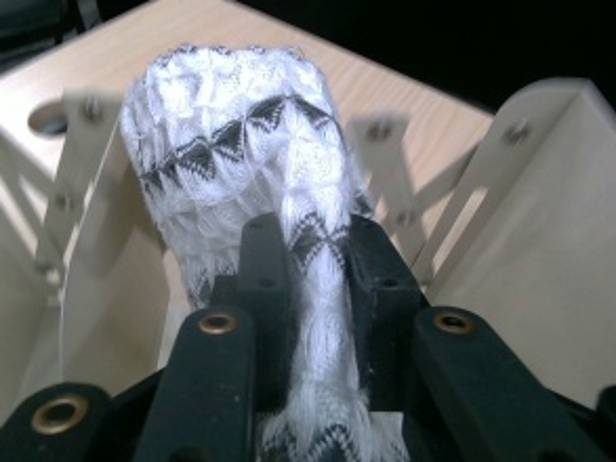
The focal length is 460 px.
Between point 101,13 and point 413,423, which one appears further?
point 101,13

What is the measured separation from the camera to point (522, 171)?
0.634 feet

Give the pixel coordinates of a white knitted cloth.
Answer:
[238,150]

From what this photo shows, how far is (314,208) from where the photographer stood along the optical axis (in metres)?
0.096

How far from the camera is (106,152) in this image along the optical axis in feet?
0.526

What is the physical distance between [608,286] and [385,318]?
0.122m

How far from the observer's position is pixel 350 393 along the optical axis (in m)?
0.080

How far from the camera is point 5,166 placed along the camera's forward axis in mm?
165

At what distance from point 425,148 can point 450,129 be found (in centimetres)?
3.8

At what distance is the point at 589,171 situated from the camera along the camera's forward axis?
167 millimetres

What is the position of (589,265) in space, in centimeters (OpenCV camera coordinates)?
(9.8, 1.2, 17.0)

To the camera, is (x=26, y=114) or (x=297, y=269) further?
(x=26, y=114)

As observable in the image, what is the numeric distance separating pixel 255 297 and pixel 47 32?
1095 millimetres

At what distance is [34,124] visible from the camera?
0.354m

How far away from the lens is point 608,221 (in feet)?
0.530

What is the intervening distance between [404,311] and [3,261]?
0.219 meters

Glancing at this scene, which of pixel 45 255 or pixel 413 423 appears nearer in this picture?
pixel 413 423

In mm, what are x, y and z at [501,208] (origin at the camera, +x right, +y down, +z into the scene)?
(84, -10, 209)
